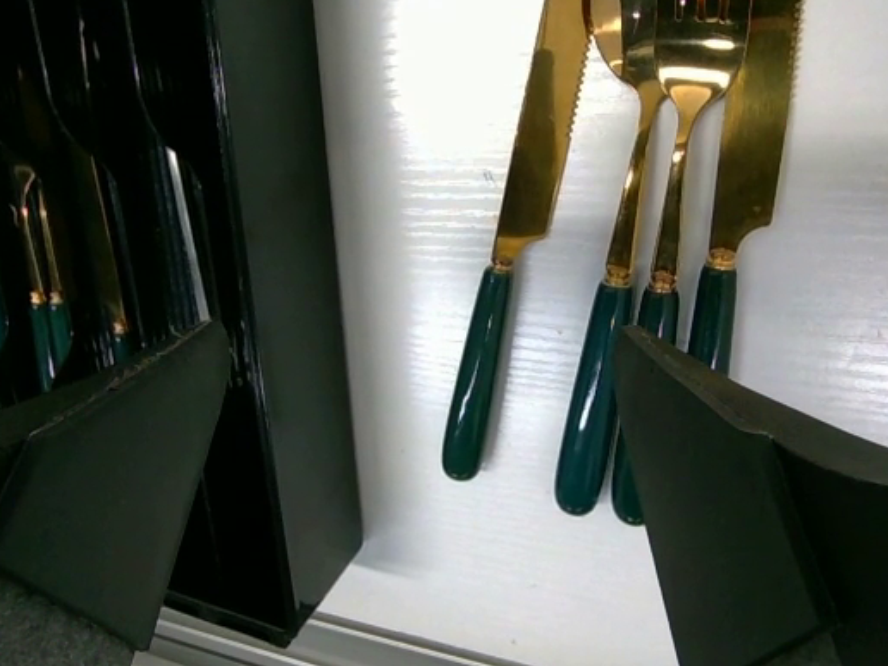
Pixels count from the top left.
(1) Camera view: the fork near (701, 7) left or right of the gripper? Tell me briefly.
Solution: The answer is right.
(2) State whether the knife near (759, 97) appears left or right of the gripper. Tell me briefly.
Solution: Pretty sure it's right.
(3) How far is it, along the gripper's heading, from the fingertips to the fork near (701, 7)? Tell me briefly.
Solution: It's 7.8cm.
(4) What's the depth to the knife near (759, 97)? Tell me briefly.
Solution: The depth is 17.8cm.
